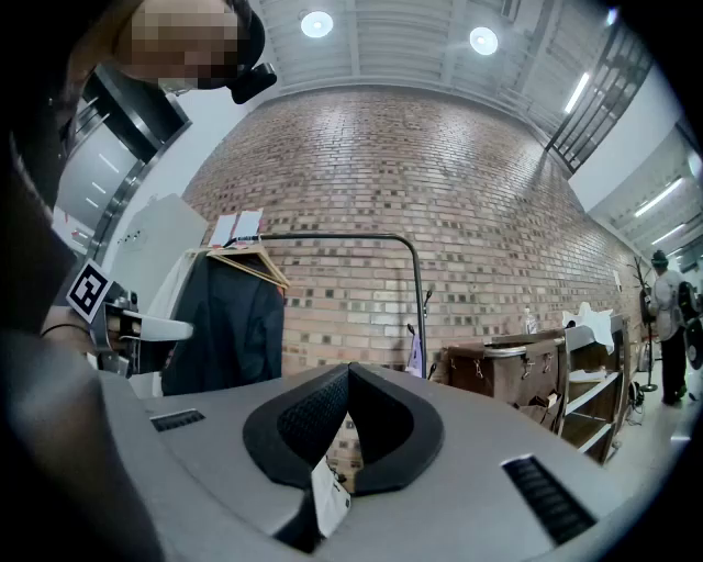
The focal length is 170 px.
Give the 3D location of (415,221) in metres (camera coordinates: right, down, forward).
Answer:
(0.413, -0.388, 1.005)

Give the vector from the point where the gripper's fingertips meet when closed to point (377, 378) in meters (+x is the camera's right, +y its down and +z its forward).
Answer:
(0.022, 0.006, -0.014)

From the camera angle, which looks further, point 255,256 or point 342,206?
point 342,206

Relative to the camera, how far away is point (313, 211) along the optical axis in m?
1.073

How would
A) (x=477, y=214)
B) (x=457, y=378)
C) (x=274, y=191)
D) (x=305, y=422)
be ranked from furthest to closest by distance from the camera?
(x=274, y=191) → (x=477, y=214) → (x=457, y=378) → (x=305, y=422)

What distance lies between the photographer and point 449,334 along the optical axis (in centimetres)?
79.1

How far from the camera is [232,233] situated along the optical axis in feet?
3.524

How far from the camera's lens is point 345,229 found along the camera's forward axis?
1011 millimetres

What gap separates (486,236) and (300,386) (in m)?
1.348

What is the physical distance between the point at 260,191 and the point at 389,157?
112.7 centimetres

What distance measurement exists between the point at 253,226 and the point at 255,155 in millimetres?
1071

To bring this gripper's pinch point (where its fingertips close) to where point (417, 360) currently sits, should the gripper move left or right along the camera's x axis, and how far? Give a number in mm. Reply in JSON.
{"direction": "right", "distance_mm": 241}

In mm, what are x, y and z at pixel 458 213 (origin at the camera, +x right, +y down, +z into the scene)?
(755, -478, 1013)

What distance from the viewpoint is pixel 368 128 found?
4.617 feet

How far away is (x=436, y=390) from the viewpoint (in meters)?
0.073

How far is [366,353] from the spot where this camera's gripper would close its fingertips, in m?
0.758

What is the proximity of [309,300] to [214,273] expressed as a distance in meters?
0.480

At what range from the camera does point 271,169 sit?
1.271 metres

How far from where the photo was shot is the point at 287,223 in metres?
1.058

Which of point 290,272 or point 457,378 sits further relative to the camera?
point 290,272

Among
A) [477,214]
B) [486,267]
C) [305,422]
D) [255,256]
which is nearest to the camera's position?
[305,422]

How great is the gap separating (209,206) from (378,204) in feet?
5.070

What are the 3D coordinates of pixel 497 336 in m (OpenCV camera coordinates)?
(0.845, 0.324, 0.760)

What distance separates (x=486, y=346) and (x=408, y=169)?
136.1 cm

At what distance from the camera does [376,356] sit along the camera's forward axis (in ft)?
2.576

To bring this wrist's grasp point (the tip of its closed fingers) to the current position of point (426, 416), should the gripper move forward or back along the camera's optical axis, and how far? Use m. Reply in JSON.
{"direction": "back", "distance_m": 0.054}

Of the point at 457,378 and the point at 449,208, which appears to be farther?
the point at 449,208
